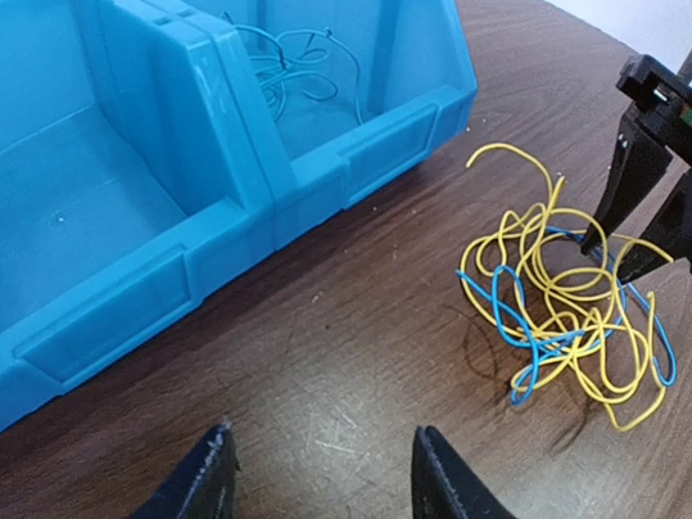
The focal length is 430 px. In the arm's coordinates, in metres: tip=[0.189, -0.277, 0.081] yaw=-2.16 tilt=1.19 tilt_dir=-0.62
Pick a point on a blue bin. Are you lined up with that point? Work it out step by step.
Blue bin: at (100, 166)
Going straight down, the gripper lands at: (310, 491)
Error right in the image ≈ -0.141 m
Error up in the image ≈ 0.178 m
Image right, in the arm's axes = (cos(yaw), sin(yaw)) = (cos(-2.16), sin(-2.16)) = (-0.556, -0.831)
Image up, in the arm's axes = (-sin(yaw), cos(yaw)) = (0.831, -0.556)
Move = error right × image right + error up × image up = -0.141 × (-0.556, -0.831) + 0.178 × (0.831, -0.556) = (0.226, 0.018) m
New position = tip + move = (0.189, -0.277) + (0.226, 0.018) = (0.415, -0.259) m
Length of the move = √(0.226² + 0.018²) = 0.227 m
Lined up (within 0.02 m)? 0.227 ≥ 0.02, so no
